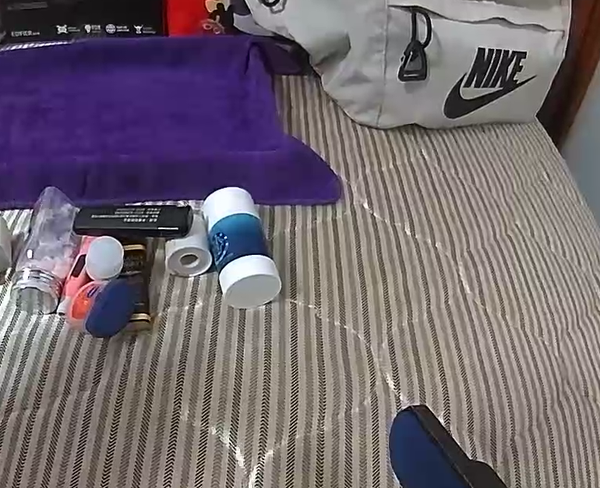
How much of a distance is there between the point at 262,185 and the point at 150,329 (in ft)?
0.445

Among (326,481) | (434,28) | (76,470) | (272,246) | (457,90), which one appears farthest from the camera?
(457,90)

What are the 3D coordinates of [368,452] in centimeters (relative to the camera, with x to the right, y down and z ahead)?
(4.3, 11.3, 24.7)

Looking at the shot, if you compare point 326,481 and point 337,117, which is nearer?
point 326,481

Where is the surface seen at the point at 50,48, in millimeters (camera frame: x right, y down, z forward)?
(-251, -212, 425)

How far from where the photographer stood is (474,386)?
0.286 m

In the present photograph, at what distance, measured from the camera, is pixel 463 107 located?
44.5 centimetres

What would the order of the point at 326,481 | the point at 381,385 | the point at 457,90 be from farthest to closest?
the point at 457,90, the point at 381,385, the point at 326,481

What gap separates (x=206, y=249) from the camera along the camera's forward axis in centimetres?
29.3

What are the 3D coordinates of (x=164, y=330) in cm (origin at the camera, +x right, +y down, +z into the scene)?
(-8.0, 5.2, 27.4)

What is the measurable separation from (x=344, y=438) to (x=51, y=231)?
219 millimetres

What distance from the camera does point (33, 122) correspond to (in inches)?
15.10

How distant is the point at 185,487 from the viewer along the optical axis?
0.707ft

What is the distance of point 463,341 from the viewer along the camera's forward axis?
0.310 m

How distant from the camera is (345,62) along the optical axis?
42.5cm

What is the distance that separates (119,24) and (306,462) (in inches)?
19.98

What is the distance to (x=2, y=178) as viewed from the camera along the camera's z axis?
0.298 metres

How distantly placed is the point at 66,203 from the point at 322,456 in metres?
0.227

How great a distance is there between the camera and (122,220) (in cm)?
28.8

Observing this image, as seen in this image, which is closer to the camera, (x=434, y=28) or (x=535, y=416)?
(x=535, y=416)

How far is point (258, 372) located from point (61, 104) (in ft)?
1.062

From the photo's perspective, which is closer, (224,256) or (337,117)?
(224,256)

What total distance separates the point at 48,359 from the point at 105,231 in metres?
0.091
